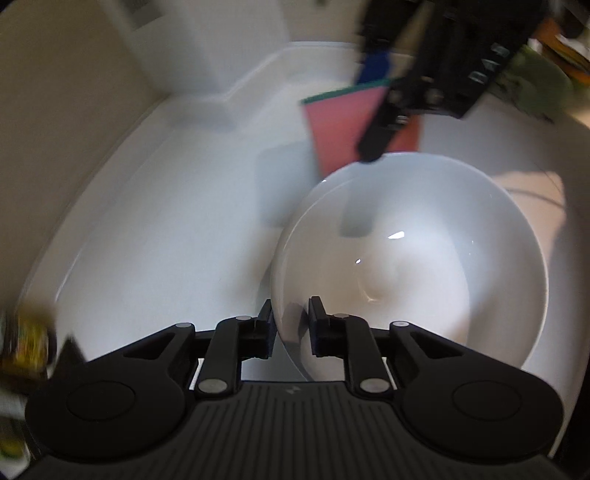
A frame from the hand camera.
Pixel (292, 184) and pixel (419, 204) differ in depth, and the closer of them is pixel (419, 204).
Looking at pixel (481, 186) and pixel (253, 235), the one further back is pixel (253, 235).
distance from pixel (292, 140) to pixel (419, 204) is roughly 228 mm
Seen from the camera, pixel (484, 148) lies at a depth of 302 mm.
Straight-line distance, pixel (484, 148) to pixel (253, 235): 325 mm.
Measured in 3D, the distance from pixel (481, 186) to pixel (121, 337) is 416 mm.
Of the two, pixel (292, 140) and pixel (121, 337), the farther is pixel (292, 140).
